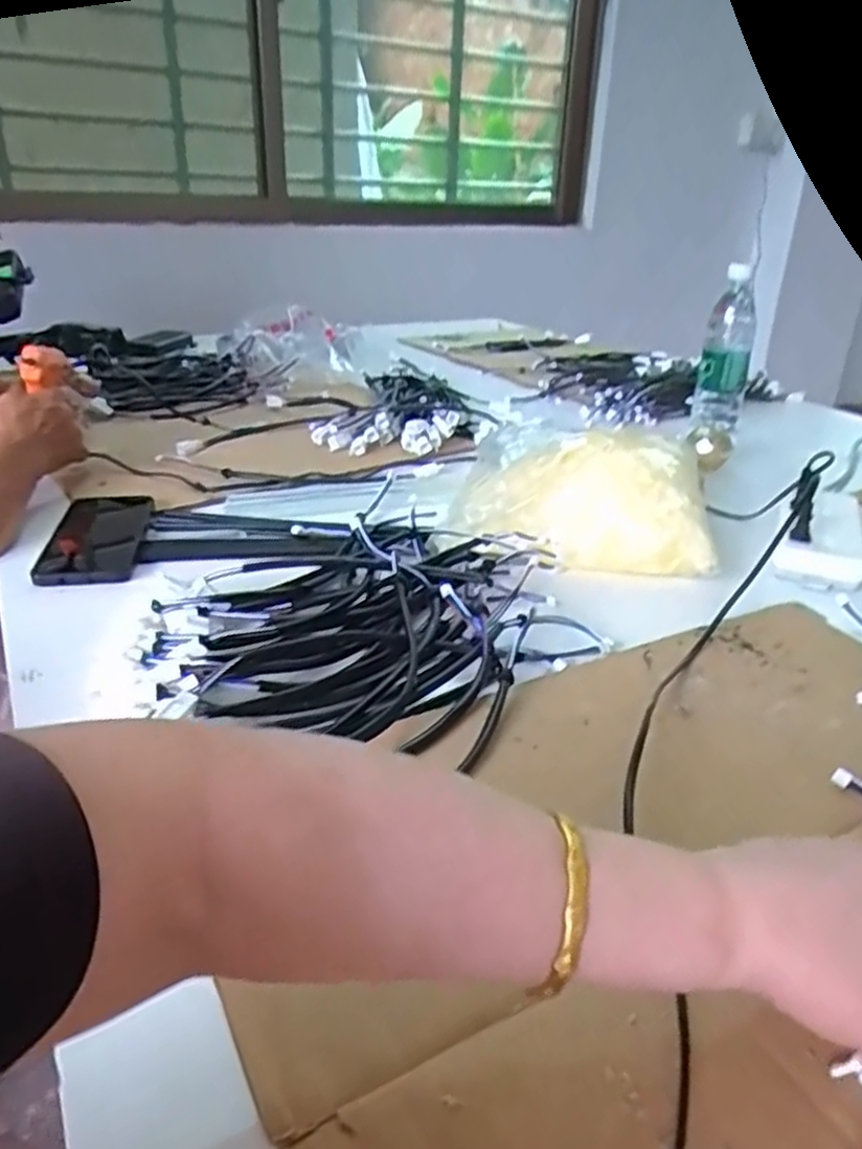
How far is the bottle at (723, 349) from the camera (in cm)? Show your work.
Edges: (741, 263), (711, 431)
Actual size ≈ 24.2 cm
Apparent size = √((741 - 711)² + (431 - 263)²) = 171 px
Focal length ≈ 770 px
Depth = focal length × actual size / apparent size = 770 × 24.2 / 171 = 109.0 cm
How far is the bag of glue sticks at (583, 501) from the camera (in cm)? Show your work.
Edges: (449, 513), (707, 513)
Actual size ≈ 24.5 cm
Apparent size = 707 - 449 = 258 px
Depth = focal length × actual size / apparent size = 770 × 24.5 / 258 = 73.1 cm
